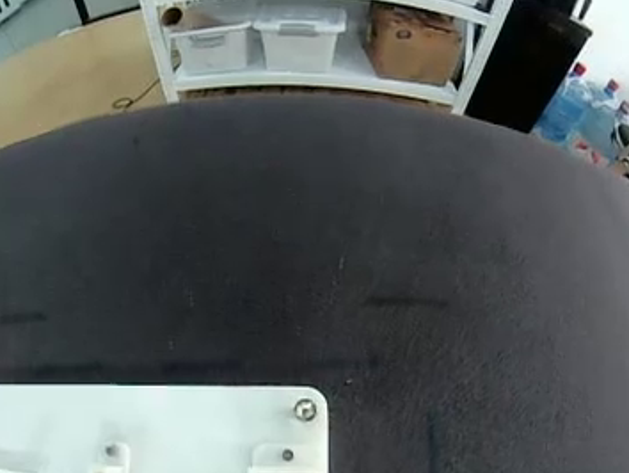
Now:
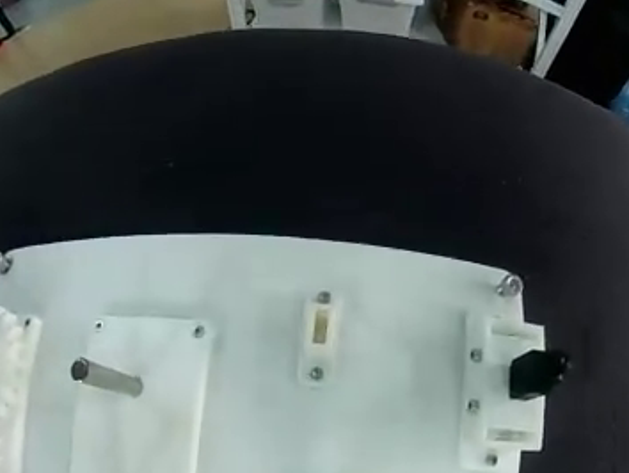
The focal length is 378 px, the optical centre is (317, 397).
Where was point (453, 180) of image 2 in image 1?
[262, 280]
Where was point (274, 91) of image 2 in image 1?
[101, 201]
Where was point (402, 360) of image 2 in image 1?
out of view
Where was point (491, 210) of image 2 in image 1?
[303, 309]
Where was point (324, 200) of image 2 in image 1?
[125, 332]
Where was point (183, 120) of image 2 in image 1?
[26, 246]
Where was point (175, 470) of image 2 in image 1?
out of view
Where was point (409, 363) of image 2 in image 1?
out of view
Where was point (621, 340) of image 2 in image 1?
[481, 432]
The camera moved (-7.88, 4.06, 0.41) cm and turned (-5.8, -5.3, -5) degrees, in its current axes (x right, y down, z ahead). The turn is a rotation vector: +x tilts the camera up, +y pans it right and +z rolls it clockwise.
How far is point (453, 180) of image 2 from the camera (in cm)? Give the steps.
In image 1: (262, 280)
Lens distortion: too large to triangulate
Depth by eye ~ 17.0 cm
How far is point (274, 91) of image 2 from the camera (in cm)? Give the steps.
In image 1: (101, 201)
Lens distortion: too large to triangulate
Depth by eye ~ 17.6 cm
